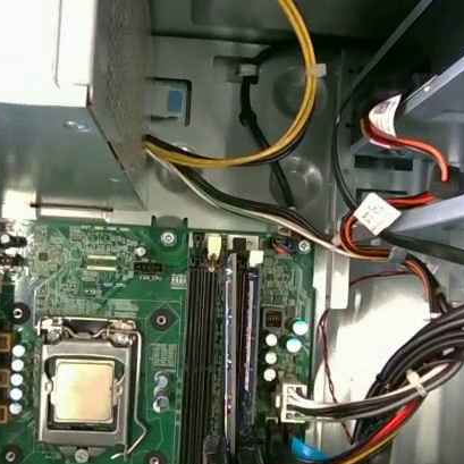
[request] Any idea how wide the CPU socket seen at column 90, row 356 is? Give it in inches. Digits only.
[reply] 1.9
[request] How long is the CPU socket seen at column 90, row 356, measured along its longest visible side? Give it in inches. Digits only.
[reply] 2.8
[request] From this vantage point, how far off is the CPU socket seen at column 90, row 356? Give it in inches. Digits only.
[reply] 9.1
